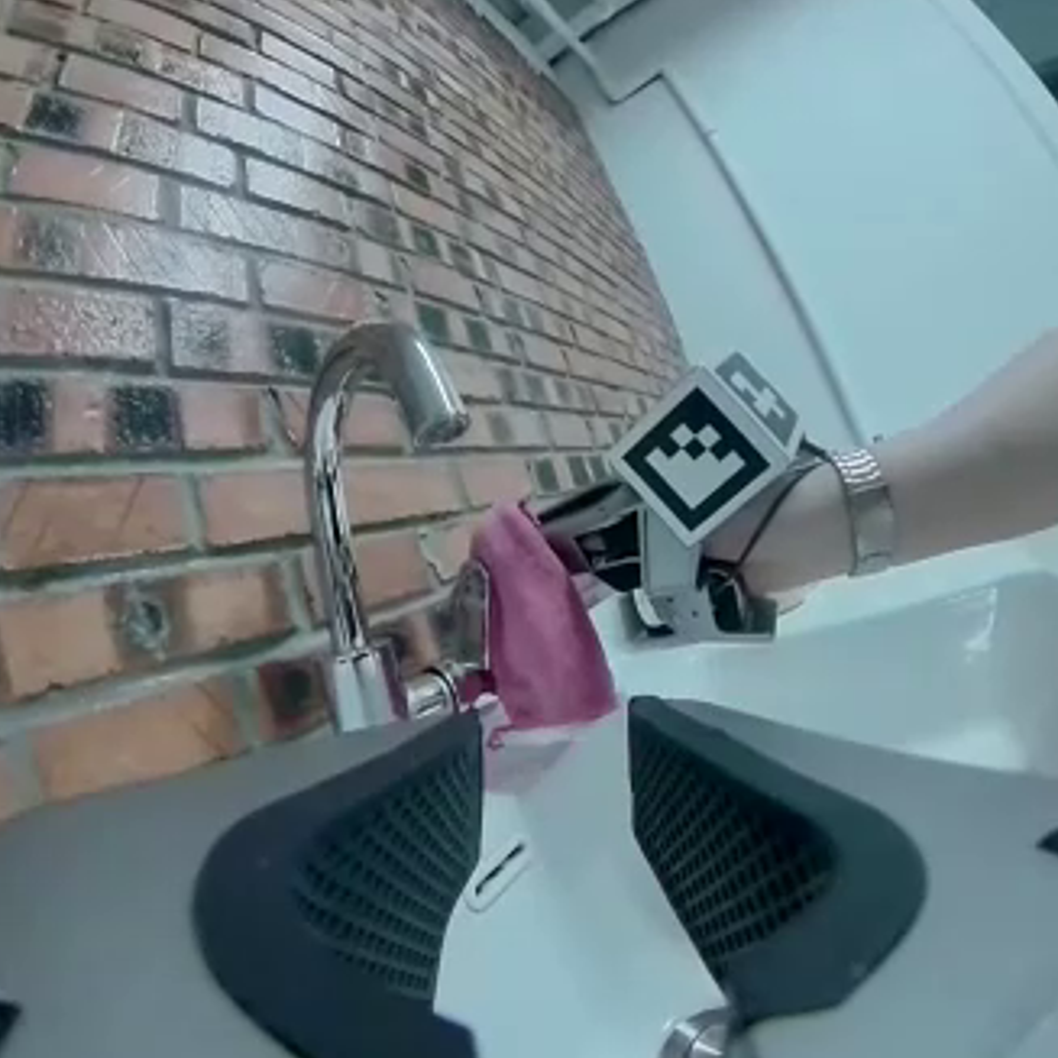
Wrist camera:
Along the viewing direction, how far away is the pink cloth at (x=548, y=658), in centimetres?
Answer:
I'd estimate 27.8 cm.
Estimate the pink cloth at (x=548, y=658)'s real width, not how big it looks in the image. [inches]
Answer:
Around 2.3 in, I'd say.
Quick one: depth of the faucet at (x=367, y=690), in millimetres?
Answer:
The faucet at (x=367, y=690) sits about 241 mm away.
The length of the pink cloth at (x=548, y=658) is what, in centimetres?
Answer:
I make the pink cloth at (x=548, y=658) about 13.3 cm.
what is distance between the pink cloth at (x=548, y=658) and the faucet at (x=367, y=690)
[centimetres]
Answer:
Looks like 10.5 cm.
